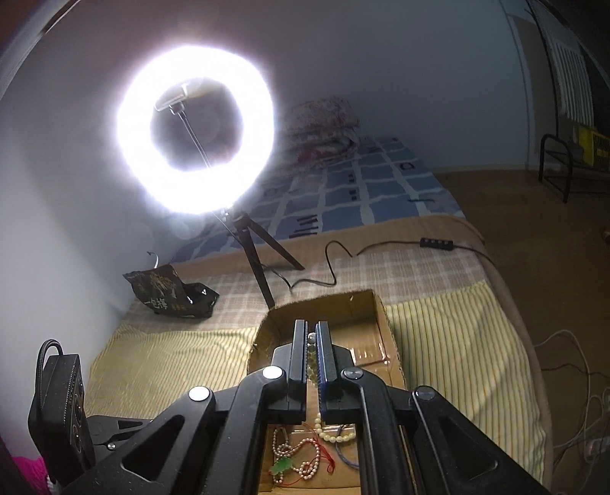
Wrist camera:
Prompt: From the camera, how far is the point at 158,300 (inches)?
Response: Approx. 18.8 in.

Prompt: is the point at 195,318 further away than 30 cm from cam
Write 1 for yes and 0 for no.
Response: 1

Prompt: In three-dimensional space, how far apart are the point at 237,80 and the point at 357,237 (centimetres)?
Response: Approx. 40.1 cm.

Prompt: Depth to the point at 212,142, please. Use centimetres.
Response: Approx. 29.5 cm.

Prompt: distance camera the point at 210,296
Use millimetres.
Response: Approx. 486 mm.

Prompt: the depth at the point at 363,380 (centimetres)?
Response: Approx. 7.4 cm.

